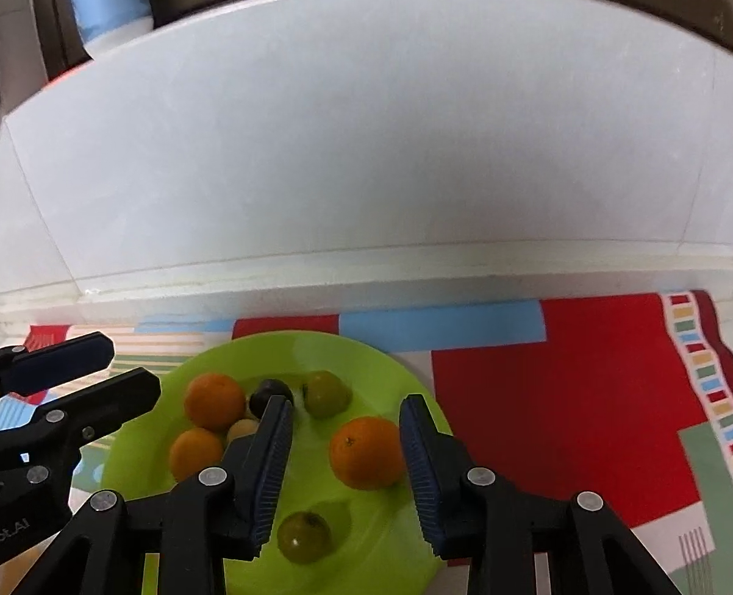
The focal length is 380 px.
- the surface at (x=127, y=336) vs the pale tiled wall at pixel (x=371, y=142) farther: surface at (x=127, y=336)
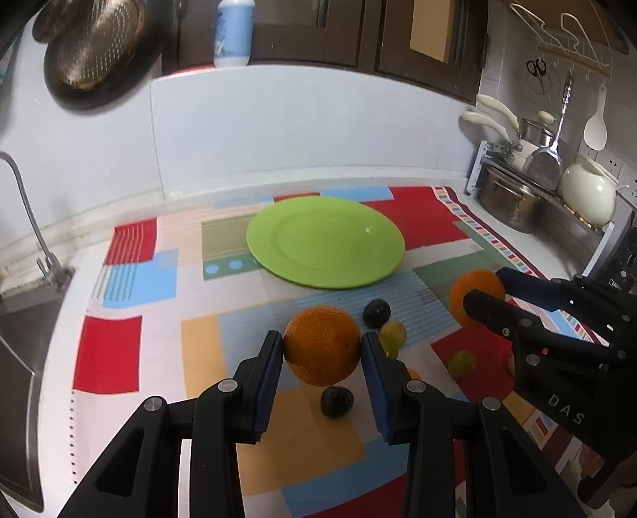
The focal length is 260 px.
- the yellow-green fruit at pixel (x=394, y=334) vs the patterned cloth at pixel (x=128, y=278) farther: patterned cloth
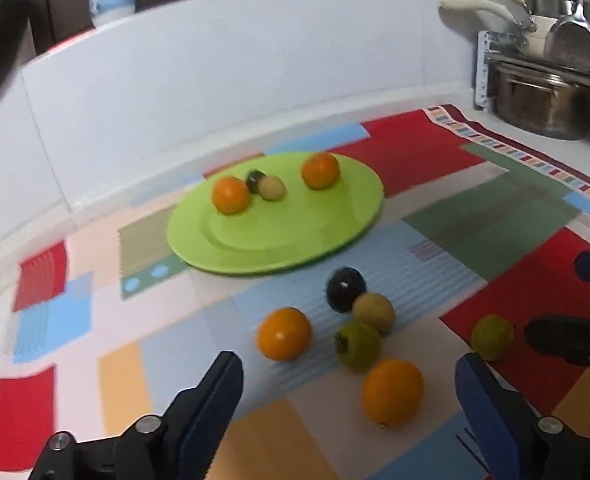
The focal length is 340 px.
- the surface at (x=395, y=475) vs the dark round fruit at pixel (x=346, y=288) farther: dark round fruit at pixel (x=346, y=288)
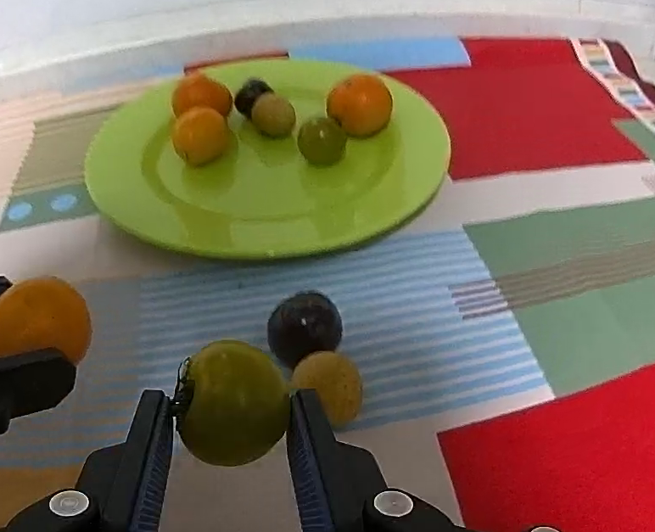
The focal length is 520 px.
- the plate at pixel (x=391, y=207) vs the green fruit at pixel (x=232, y=402) farther: plate
